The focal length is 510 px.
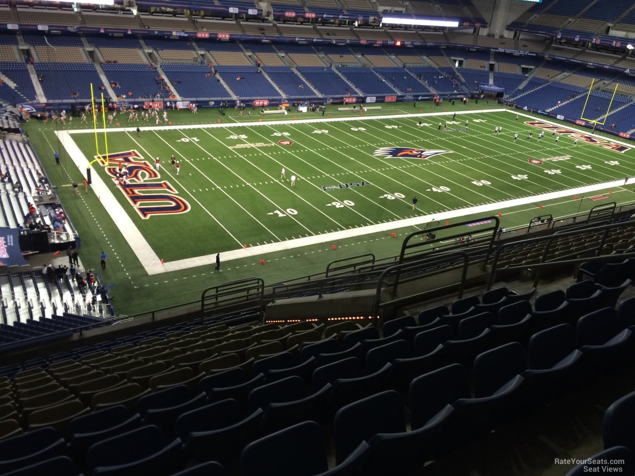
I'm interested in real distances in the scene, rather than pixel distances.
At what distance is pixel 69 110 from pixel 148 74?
9523 mm

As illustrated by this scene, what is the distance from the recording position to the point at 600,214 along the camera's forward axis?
2156cm

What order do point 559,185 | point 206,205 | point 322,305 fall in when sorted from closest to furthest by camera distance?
point 322,305, point 206,205, point 559,185

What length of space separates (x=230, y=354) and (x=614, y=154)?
4632 cm

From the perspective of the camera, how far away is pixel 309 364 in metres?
6.17

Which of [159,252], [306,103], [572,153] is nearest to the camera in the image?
[159,252]

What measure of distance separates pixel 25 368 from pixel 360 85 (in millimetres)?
51833

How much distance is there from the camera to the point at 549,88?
6291 cm

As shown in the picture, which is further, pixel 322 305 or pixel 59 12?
pixel 59 12

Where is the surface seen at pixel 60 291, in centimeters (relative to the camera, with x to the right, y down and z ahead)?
(-926, 191, 1823)

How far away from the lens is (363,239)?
24.9m

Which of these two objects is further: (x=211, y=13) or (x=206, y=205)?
(x=211, y=13)

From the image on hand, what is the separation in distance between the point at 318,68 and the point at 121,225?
1567 inches

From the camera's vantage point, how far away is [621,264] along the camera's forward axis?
27.8ft

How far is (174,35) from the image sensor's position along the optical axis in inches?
2044

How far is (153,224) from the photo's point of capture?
969 inches

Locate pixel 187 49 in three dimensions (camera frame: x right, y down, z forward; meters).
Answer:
(-13.68, -19.92, 53.47)

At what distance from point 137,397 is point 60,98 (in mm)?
41422

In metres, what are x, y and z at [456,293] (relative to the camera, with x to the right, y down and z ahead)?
(2.56, 1.02, 9.34)

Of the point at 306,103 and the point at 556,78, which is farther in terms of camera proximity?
the point at 556,78

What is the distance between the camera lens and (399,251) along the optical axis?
929 inches

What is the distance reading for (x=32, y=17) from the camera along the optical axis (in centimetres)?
4594

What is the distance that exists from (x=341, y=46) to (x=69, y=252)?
51667 millimetres
